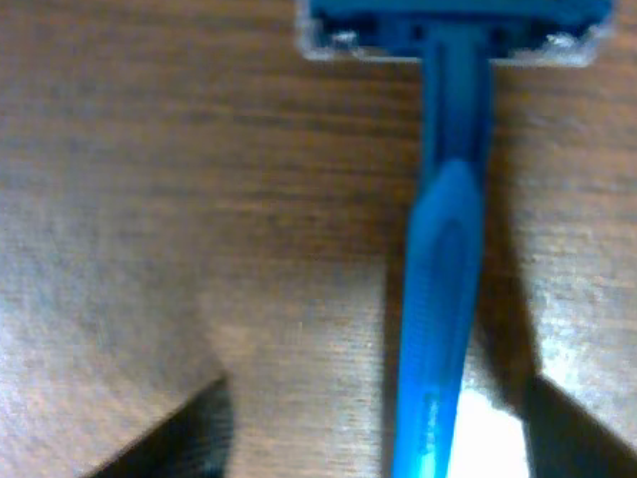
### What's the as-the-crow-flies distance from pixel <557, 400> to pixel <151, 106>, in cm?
approx 9.3 centimeters

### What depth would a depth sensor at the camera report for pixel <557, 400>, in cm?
The camera is 8.7 centimeters from pixel <557, 400>.

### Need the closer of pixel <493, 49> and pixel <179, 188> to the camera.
Pixel <493, 49> is closer to the camera.

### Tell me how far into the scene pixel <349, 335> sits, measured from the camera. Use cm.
Pixel <349, 335> sits about 9.3 centimeters away.

